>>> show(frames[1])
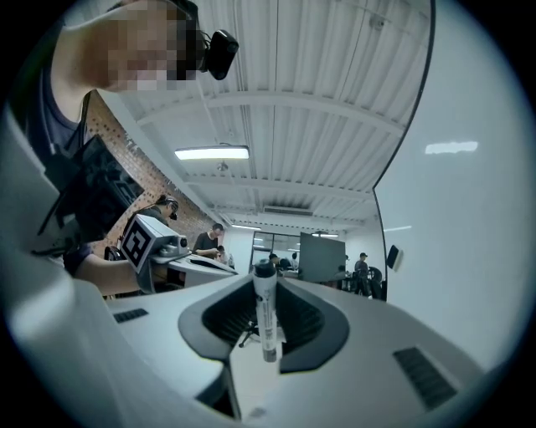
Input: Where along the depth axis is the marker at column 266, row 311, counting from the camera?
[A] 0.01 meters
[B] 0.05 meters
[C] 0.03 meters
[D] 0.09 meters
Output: [D] 0.09 meters
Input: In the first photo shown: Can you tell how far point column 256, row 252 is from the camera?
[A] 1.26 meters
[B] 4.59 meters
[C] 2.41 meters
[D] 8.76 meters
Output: [B] 4.59 meters
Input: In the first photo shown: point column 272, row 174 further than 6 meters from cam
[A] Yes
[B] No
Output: [B] No
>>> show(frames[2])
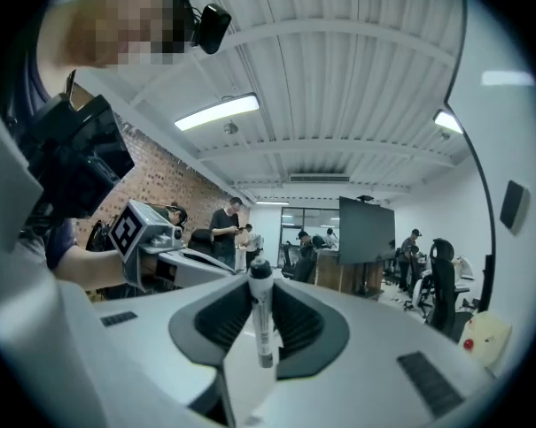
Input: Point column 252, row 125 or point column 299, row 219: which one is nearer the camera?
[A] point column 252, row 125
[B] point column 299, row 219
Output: [A] point column 252, row 125
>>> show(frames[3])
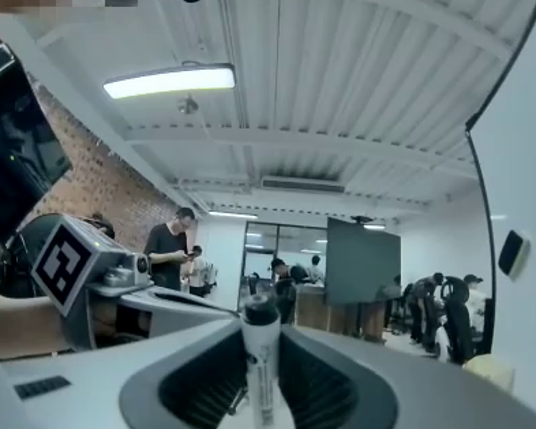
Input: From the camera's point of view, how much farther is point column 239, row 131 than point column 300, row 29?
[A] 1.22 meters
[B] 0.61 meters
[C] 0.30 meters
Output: [A] 1.22 meters
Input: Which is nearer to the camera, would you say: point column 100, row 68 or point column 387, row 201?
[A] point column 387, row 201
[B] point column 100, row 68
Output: [B] point column 100, row 68
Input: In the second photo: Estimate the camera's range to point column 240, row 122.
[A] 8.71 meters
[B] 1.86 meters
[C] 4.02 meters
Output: [B] 1.86 meters
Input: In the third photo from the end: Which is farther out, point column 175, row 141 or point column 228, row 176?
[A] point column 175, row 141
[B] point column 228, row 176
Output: [B] point column 228, row 176
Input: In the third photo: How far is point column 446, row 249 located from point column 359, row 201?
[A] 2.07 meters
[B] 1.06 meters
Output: [A] 2.07 meters
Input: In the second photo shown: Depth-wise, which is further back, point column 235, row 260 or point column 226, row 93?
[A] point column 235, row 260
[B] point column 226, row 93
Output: [A] point column 235, row 260
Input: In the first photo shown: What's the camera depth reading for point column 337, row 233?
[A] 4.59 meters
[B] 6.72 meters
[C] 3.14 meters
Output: [A] 4.59 meters
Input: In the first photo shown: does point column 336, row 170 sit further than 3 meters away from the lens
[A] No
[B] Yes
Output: [A] No
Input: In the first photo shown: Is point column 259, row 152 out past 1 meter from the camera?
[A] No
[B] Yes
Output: [B] Yes
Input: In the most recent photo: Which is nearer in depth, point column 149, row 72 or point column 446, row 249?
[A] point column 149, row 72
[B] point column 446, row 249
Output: [A] point column 149, row 72
